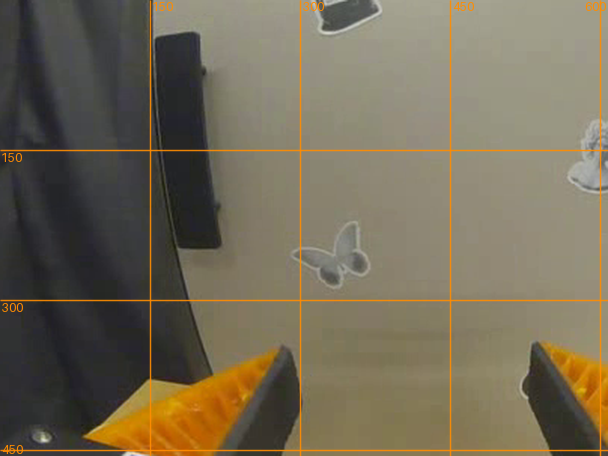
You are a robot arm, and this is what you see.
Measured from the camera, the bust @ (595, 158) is 0.263 meters away.
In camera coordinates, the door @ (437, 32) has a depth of 0.262 meters.
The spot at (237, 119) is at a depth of 0.309 meters.
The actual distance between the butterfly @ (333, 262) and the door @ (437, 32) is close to 0.180 meters.
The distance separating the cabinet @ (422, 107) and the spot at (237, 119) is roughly 0.118 meters.
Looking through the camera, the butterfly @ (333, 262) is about 0.325 meters away.
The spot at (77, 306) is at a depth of 1.216 meters.
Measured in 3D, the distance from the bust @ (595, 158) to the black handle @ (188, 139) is 0.259 meters.
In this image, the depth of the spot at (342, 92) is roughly 0.287 meters.
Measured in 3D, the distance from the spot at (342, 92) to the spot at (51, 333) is 1.246 meters.
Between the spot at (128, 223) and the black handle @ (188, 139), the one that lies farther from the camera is the spot at (128, 223).
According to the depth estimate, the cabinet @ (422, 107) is 0.279 meters from the camera.
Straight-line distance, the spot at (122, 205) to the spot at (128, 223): 0.054 meters.
